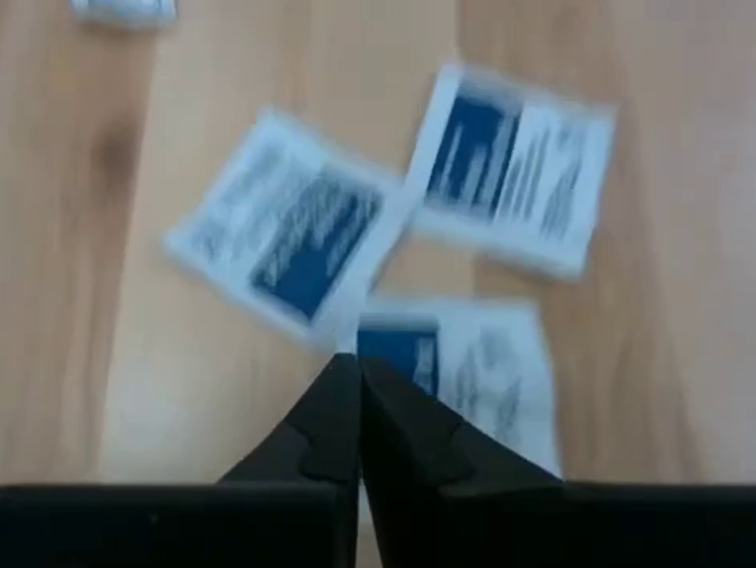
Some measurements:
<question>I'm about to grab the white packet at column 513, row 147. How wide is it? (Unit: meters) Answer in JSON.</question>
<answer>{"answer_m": 0.048}</answer>
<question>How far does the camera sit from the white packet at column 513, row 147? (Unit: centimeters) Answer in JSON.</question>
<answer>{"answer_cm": 13.6}</answer>
